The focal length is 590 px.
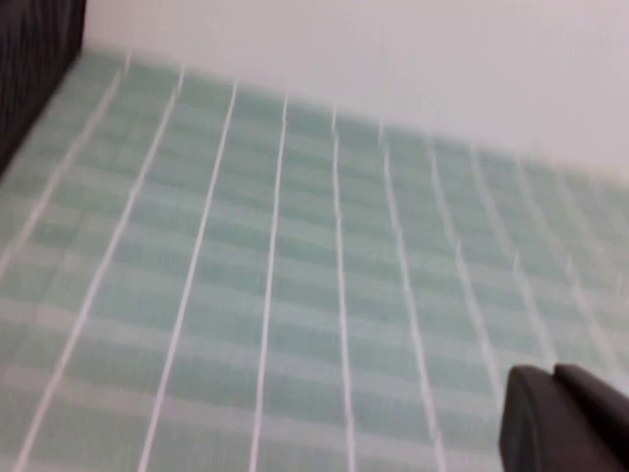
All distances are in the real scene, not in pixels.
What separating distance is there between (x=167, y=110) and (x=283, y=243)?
0.164 metres

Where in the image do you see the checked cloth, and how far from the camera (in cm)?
[296, 247], 39.0 cm

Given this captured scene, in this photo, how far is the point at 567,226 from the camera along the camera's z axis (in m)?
0.523

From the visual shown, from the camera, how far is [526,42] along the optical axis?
527 millimetres

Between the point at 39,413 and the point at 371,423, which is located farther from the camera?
the point at 371,423

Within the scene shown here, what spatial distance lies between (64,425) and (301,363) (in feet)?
0.390

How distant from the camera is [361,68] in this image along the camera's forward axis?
1.750 feet

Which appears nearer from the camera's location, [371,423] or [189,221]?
[371,423]

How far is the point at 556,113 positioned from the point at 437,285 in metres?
0.269

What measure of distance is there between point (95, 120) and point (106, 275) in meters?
0.160

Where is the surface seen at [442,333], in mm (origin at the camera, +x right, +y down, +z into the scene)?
(84, 56, 369)

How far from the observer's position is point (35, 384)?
10.33 inches

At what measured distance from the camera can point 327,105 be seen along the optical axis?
553mm

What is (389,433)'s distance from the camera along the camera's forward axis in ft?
0.986

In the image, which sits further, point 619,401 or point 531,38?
point 531,38

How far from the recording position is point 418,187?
1.636 ft

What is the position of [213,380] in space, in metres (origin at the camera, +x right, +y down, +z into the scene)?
(-0.046, 0.067, 0.292)

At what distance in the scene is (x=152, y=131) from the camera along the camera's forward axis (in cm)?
44.5
